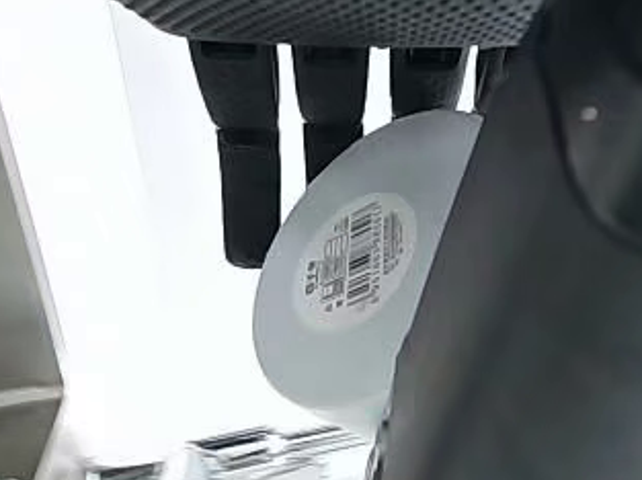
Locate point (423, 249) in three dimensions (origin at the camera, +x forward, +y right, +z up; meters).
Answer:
(0.104, 0.018, -0.001)

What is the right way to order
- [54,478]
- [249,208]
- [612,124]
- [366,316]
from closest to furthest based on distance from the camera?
1. [612,124]
2. [366,316]
3. [249,208]
4. [54,478]

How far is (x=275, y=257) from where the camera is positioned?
13.0 centimetres

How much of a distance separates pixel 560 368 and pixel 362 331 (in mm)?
57

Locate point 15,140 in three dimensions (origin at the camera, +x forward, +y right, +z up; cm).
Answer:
(41.2, -19.3, 6.4)

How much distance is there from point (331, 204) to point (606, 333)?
0.08 meters

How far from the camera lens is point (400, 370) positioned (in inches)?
2.87

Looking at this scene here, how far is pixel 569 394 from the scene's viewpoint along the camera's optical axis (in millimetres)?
52

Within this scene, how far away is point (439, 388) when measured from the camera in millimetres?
61

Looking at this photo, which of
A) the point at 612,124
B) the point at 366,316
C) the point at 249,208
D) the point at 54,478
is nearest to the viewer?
the point at 612,124

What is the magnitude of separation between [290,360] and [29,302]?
32.4cm

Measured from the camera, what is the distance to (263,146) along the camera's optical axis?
148mm

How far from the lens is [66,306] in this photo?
464 mm

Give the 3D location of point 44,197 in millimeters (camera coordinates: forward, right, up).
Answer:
(455, -194, 30)

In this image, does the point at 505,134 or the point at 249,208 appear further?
the point at 249,208

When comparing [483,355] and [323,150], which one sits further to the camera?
[323,150]

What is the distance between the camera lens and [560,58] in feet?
0.15

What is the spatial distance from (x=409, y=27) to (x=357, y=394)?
0.06 metres

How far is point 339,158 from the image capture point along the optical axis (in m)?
0.13

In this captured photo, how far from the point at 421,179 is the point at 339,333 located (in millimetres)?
32

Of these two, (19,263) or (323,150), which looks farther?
(19,263)

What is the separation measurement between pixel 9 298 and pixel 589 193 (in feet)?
1.30

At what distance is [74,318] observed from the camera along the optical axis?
485mm
